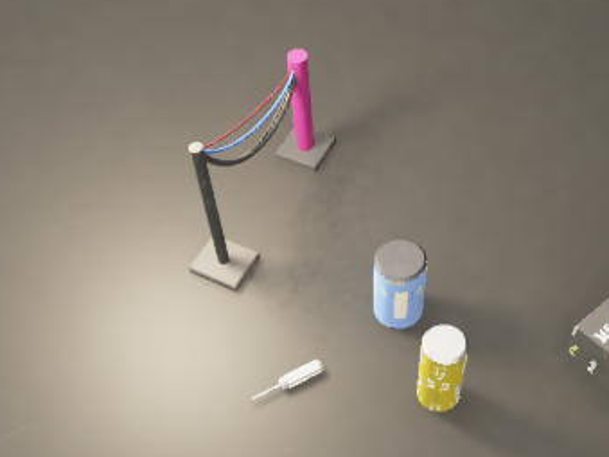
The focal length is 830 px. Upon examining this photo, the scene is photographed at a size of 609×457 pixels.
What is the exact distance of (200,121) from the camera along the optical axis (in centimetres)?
140.7

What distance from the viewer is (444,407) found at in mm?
1040

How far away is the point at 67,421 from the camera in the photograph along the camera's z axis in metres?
1.077

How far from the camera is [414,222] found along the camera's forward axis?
1.245 meters

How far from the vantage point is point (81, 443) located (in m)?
1.056

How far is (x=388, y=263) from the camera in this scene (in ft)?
3.453

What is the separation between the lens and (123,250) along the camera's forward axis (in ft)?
4.099

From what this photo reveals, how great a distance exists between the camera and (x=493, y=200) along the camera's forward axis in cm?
125.9

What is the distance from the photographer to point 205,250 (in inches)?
48.01
